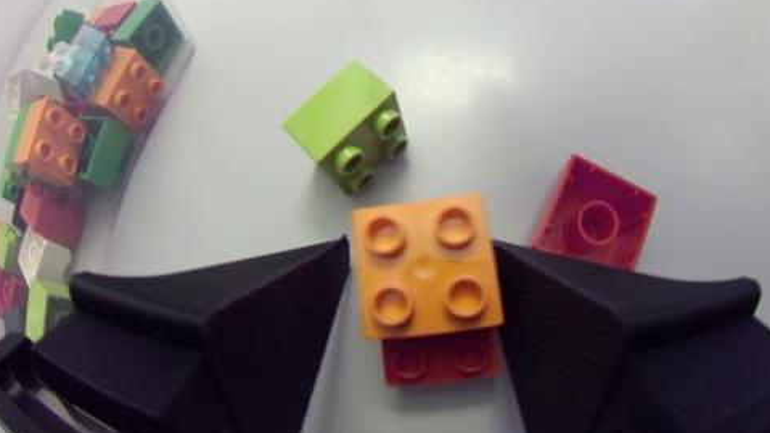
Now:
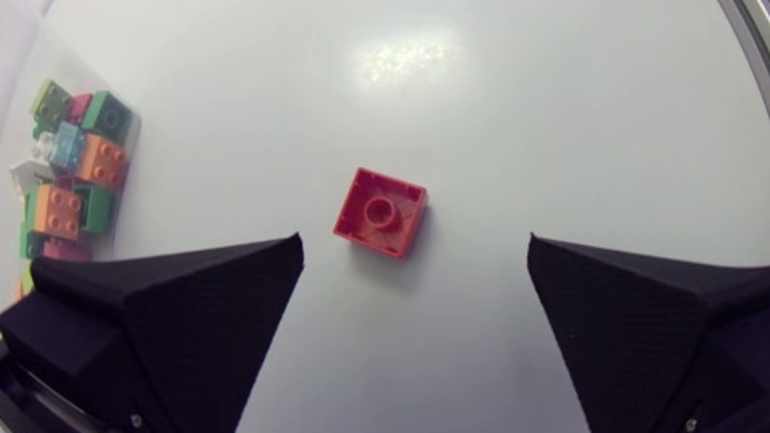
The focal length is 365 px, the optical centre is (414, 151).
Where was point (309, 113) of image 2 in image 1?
[463, 74]
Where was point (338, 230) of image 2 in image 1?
[537, 243]
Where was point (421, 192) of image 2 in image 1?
[647, 200]
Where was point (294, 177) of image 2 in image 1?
[437, 157]
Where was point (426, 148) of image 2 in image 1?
[621, 149]
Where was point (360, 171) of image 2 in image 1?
[575, 159]
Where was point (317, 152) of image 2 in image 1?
[475, 127]
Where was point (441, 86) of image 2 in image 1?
[630, 77]
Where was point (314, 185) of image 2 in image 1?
[468, 173]
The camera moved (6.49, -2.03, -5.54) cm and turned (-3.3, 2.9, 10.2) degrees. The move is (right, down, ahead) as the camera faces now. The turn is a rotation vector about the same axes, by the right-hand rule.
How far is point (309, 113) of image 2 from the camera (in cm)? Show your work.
In image 1: (463, 74)
Lens distortion: small
With the camera's turn undone = (463, 74) rotated by (3.3, -2.9, -10.2) degrees = (429, 46)
Parallax in x = 429 − 309 = 120 px
Pixels from centre = 429 − 414 = 15 px
Depth = (focal length × move right − pixels from centre × move ahead) / parallax = (365 × 6.49 − 15 × (-5.54)) / 120 = (2368.85 − (-83.1)) / 120 = 2451.95 / 120 = 20.4 cm
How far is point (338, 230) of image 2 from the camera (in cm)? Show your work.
In image 1: (537, 243)
Lens distortion: too large to triangulate
Depth by eye ≈ 15.2 cm
